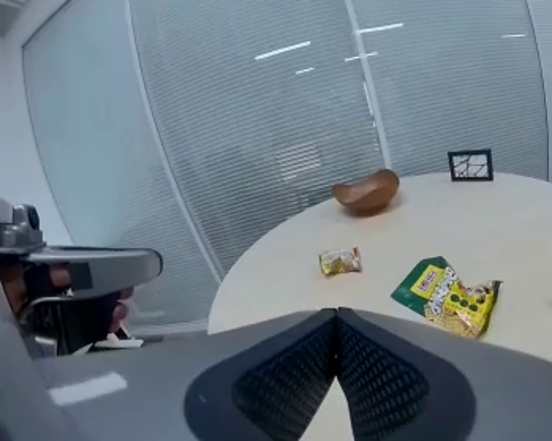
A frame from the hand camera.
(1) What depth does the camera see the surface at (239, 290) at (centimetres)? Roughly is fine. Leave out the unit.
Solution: 61
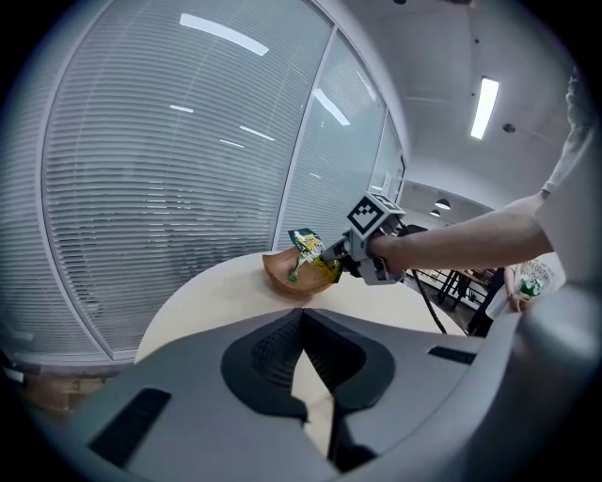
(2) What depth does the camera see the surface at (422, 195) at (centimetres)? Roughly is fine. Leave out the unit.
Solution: 281
